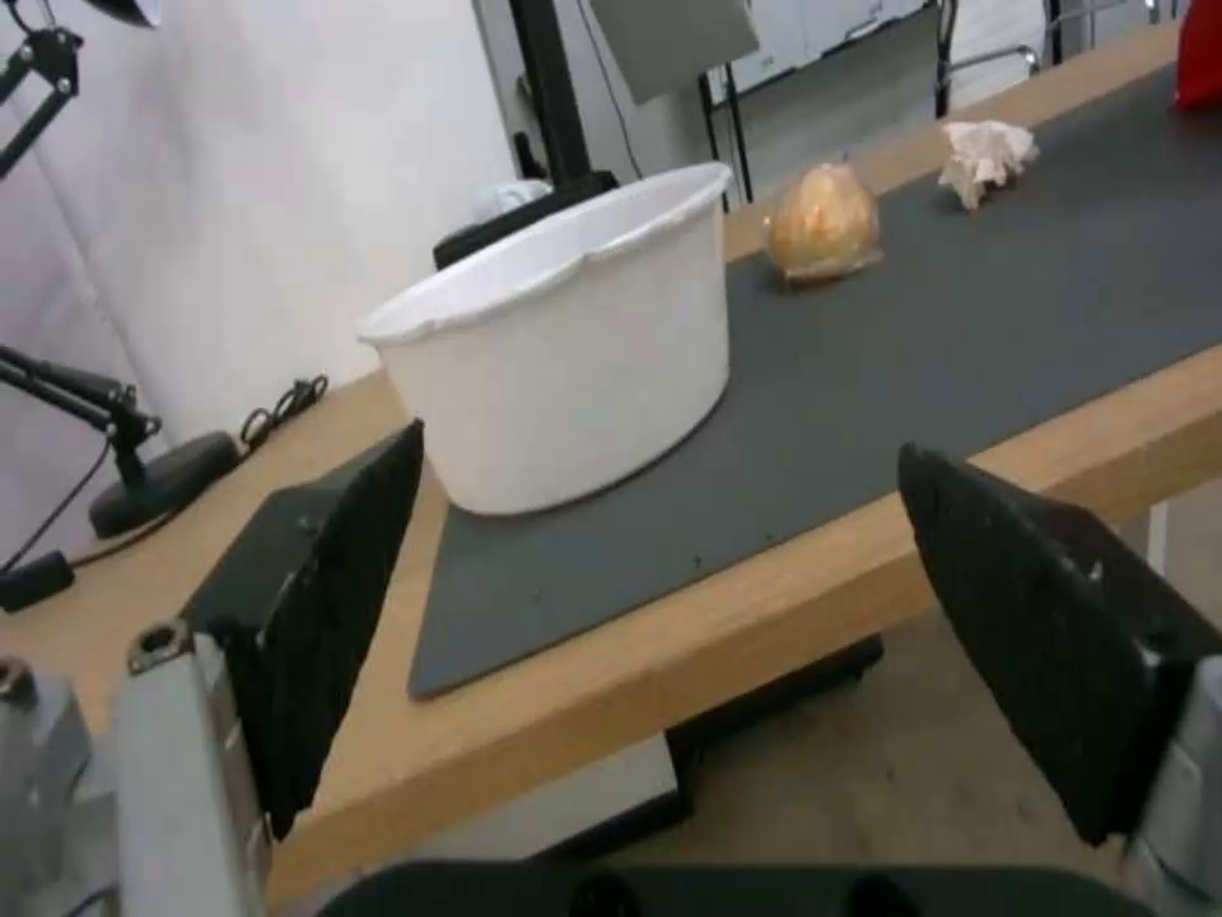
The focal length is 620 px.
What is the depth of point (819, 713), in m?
1.213
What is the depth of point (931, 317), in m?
0.357
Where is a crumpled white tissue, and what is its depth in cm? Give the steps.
Position in the image: (988, 157)
Opposite edges: (943, 163), (1025, 169)
Span in pixels = √((1025 - 943)² + (169 - 163)²) = 82 px
True span ≈ 6.1 cm
Distance from the camera = focal length · true span / span in pixels = 620 · 6.1 / 82 = 46.1 cm
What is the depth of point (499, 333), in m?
0.285
